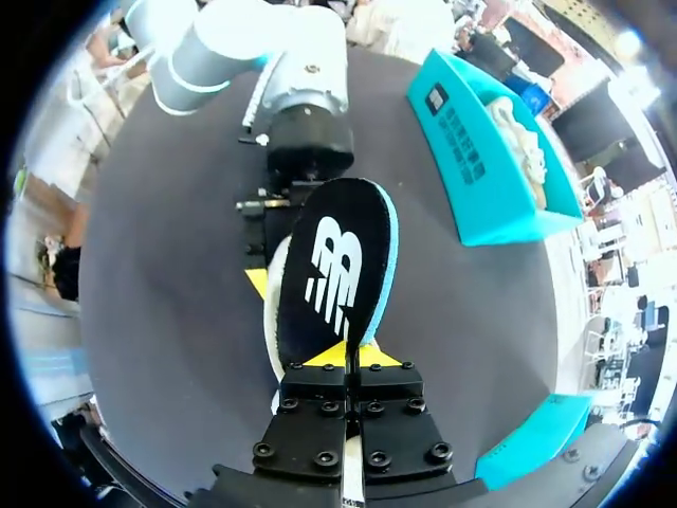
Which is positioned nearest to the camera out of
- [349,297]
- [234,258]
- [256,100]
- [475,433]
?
[349,297]

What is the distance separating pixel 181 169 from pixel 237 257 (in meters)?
0.172

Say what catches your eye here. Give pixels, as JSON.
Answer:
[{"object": "black insole", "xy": [333, 266]}]

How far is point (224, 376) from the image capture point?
19.7 centimetres

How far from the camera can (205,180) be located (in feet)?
0.784

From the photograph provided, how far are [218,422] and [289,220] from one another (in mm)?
269

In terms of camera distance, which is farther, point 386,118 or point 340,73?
point 386,118

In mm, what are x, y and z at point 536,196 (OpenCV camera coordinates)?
(381, -133, 333)

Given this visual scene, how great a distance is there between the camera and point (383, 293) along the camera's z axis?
0.098m

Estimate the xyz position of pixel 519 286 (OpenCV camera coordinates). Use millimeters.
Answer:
(325, 51, 345)

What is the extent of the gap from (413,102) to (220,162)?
15.15 inches

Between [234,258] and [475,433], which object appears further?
[475,433]

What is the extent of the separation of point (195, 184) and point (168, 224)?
0.065m

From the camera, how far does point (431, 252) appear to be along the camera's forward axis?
0.301 metres

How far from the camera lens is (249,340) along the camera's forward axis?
21.5 centimetres

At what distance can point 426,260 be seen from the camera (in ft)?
0.972

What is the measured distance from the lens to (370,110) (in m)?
0.342

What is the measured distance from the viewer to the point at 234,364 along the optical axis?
0.204m
